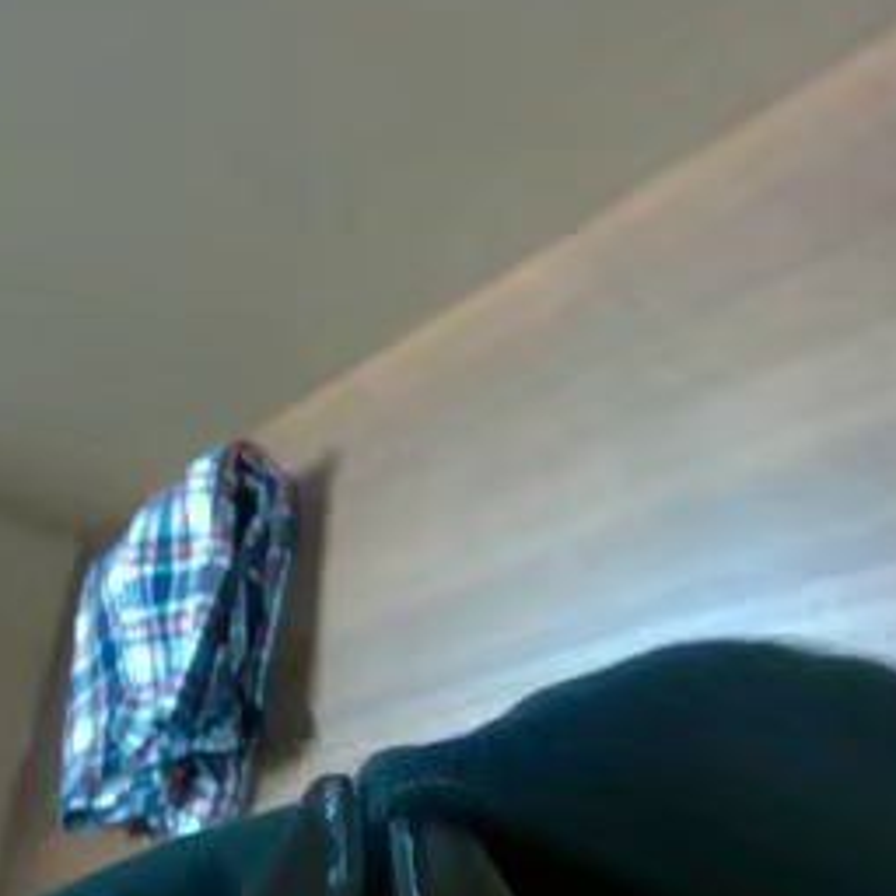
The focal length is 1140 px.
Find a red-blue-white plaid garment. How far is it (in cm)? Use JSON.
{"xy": [180, 607], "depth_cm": 68.9}
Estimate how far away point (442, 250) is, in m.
0.631
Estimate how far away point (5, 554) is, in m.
1.030
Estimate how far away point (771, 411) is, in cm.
44.1
